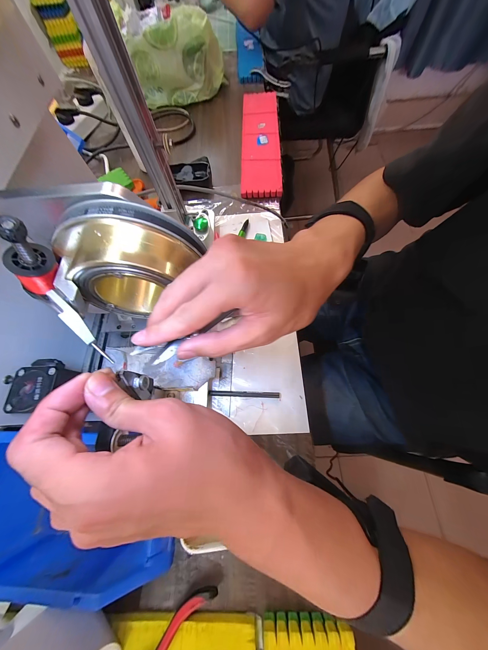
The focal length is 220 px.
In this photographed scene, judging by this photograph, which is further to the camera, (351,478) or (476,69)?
(476,69)

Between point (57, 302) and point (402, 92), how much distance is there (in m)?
1.806

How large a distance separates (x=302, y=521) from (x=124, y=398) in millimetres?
122

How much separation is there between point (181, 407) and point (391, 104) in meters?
1.823

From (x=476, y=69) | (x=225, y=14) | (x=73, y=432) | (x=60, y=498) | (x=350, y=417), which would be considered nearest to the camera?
(x=60, y=498)

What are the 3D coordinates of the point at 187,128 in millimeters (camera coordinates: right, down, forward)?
(-137, -474, 524)

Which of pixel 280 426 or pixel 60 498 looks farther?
pixel 280 426

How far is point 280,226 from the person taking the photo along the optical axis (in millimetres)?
407

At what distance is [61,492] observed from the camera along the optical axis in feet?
0.288

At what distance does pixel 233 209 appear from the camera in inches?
16.69

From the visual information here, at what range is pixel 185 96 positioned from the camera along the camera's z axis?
54.4 cm

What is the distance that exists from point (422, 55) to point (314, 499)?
5.764ft

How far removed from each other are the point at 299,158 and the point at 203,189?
1.409 metres

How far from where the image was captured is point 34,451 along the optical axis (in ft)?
0.322

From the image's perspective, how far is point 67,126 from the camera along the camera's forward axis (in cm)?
50.4

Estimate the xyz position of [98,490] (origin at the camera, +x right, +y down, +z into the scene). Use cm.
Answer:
(-5.9, 6.8, 8.9)

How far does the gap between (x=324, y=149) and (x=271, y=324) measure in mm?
1643

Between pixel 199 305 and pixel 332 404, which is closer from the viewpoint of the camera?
pixel 199 305

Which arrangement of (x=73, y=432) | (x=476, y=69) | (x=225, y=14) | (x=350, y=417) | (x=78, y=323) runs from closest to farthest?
1. (x=73, y=432)
2. (x=78, y=323)
3. (x=350, y=417)
4. (x=225, y=14)
5. (x=476, y=69)

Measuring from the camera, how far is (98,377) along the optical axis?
13.8cm

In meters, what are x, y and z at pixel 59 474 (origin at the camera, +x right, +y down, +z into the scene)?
(-0.078, 0.063, 0.092)

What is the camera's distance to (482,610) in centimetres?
12.9

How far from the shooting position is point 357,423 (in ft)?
1.232
